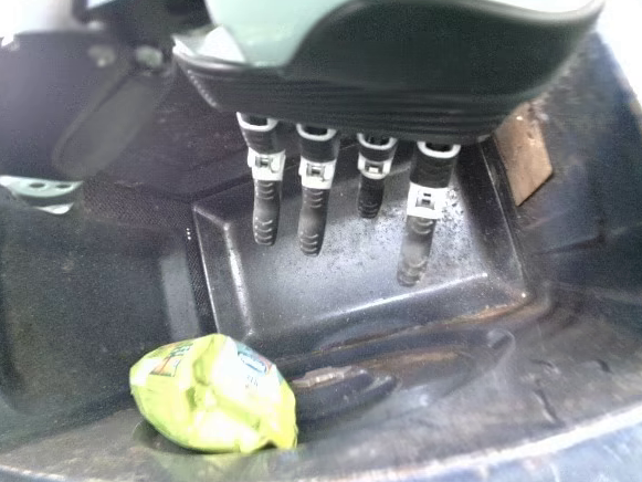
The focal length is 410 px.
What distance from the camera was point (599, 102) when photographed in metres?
0.104

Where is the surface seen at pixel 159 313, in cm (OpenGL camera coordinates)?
(-14.7, -6.6, -36.0)

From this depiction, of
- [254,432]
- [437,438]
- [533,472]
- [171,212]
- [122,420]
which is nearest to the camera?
[533,472]

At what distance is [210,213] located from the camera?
1.449 ft

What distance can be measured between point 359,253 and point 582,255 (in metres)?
0.266

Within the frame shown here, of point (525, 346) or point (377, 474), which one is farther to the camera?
point (525, 346)

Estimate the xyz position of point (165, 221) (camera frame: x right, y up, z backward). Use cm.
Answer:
(-15.1, 1.8, -38.5)

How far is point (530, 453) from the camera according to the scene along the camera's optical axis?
81 mm

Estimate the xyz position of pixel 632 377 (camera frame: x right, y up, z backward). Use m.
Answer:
(0.085, -0.039, -0.090)

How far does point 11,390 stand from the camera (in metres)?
0.191

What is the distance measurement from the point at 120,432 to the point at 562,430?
0.210 meters

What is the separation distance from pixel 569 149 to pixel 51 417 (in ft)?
1.009

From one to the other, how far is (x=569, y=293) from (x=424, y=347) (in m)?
0.132

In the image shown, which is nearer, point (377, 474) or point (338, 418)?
point (377, 474)

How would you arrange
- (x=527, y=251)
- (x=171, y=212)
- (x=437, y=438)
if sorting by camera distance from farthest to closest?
(x=171, y=212) → (x=527, y=251) → (x=437, y=438)

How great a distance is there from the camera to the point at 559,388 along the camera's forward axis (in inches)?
4.25

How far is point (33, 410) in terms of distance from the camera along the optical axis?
20.0 cm

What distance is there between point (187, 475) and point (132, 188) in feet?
0.917

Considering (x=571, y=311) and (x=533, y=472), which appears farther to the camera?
(x=571, y=311)

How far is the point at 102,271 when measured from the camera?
0.999ft

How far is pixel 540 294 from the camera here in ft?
0.901

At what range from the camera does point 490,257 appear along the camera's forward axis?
35.8 centimetres

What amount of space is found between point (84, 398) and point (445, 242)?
32.8 cm
